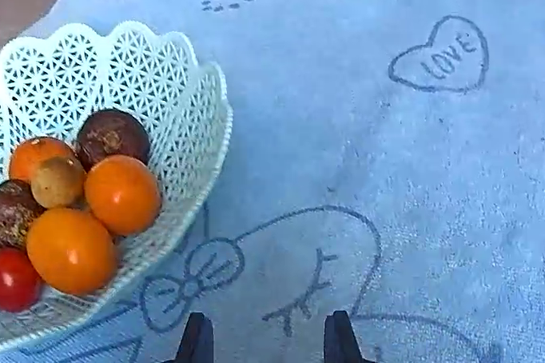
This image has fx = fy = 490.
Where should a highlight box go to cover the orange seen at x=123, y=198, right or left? left
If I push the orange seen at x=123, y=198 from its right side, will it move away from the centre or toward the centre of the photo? away from the centre
